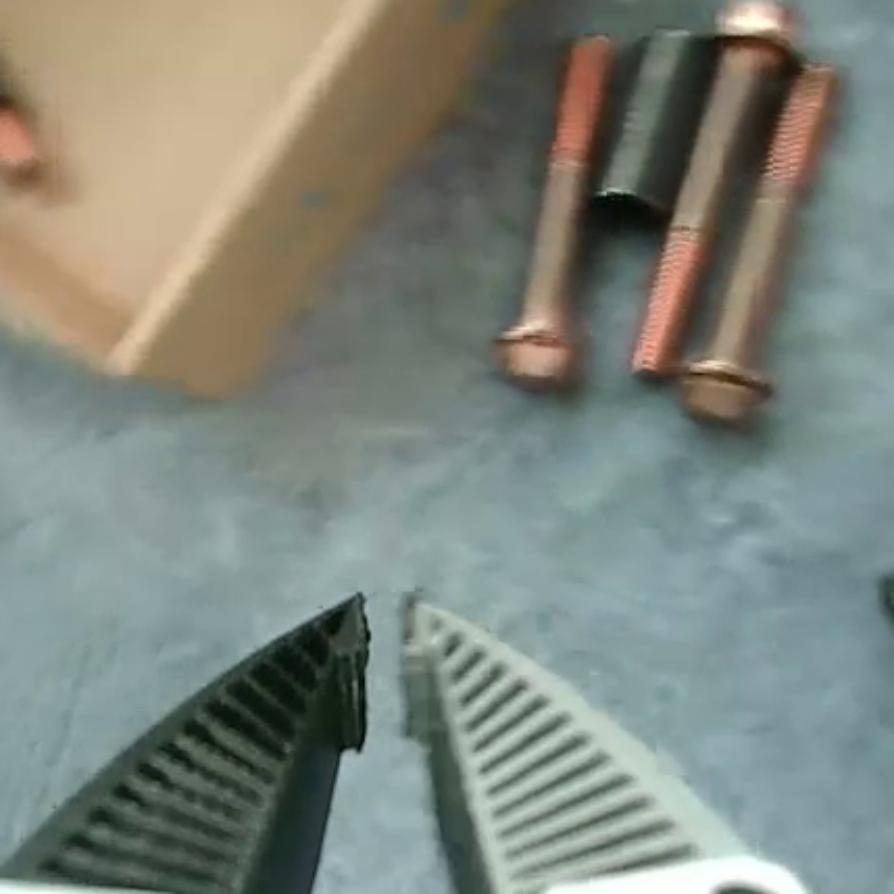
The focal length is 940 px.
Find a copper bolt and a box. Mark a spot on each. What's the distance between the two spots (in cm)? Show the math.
Copper bolt: pixel (726, 386), depth ≈ 18.3 cm
Box: pixel (230, 119), depth ≈ 22.5 cm
Offset across the image ≈ 12.5 cm
Depth offset = 22.5 − 18.3 = 4.2 cm
Straight-line distance = √(offset across the image² + depth offset²) = √(12.5² + 4.2²) = 13.2 cm
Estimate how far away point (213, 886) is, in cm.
7.9
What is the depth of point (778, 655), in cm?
19.2
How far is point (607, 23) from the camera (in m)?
0.206
